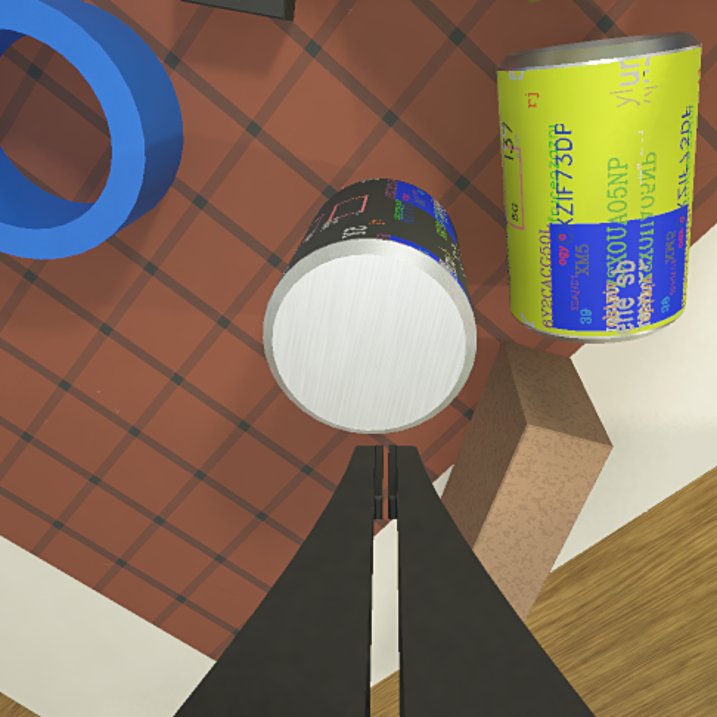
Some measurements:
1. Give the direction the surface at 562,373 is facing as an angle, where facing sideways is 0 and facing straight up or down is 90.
about 0 degrees
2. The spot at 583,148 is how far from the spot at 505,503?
about 5.8 in
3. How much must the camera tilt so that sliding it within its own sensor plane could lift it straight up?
about 64 degrees
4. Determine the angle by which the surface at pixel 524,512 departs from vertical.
about 90 degrees
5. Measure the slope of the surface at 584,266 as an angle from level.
about 19 degrees
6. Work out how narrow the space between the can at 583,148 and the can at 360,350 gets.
about 0.8 in
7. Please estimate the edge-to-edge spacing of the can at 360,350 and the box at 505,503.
about 1.5 in
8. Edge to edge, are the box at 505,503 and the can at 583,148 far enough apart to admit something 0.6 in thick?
yes
